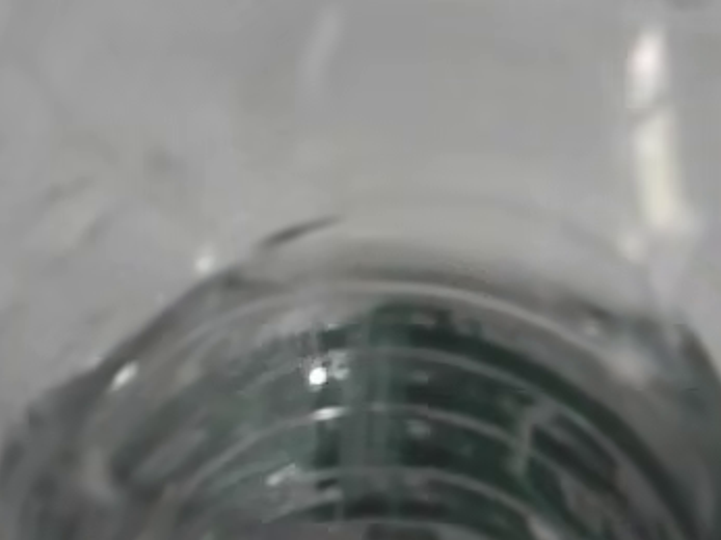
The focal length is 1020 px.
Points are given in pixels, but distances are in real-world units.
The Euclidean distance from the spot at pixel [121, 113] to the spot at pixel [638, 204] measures 15.5 centimetres.
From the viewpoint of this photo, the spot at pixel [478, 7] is 39.6 centimetres away.
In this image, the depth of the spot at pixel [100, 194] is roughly 27.0 centimetres.
